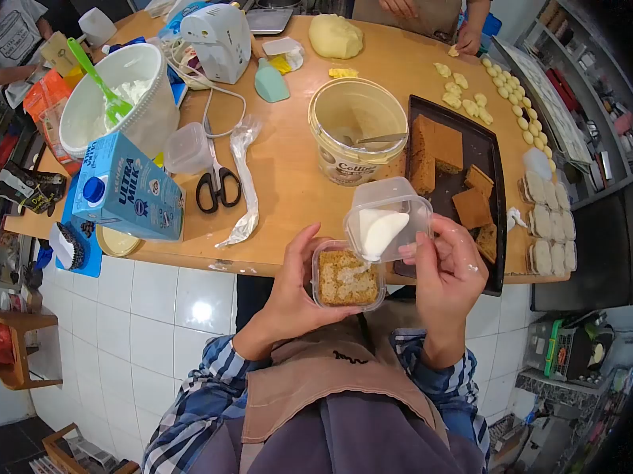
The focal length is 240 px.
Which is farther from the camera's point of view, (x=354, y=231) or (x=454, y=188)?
(x=454, y=188)

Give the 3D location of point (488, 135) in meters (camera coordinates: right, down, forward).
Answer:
(0.414, -0.237, 0.430)

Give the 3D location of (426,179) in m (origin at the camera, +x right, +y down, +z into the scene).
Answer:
(0.177, -0.091, 0.351)

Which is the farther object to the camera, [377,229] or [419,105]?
[419,105]

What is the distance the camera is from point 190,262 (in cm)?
35.2

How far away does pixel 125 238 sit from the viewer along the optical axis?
0.33 m

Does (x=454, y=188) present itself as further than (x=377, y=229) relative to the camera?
Yes

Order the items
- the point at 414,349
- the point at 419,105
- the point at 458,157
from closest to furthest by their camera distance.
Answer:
the point at 414,349
the point at 458,157
the point at 419,105

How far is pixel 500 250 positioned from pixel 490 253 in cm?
2.6

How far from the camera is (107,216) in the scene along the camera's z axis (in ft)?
0.61

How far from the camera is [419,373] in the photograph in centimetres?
26.2

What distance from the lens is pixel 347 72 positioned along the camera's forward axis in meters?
0.43

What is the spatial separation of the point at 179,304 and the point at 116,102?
96.6cm

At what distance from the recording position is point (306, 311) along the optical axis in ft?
0.81

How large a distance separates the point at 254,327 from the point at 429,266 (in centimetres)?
21.1

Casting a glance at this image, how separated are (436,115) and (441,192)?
17.9 centimetres

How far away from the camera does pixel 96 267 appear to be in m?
0.32

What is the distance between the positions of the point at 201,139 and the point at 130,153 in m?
0.13

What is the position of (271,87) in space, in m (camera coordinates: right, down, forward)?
(-0.083, -0.300, 0.414)

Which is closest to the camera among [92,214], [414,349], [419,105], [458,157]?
[92,214]

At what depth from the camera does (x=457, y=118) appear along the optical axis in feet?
1.41

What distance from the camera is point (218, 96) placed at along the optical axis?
0.41 metres

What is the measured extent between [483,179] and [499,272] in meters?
0.17
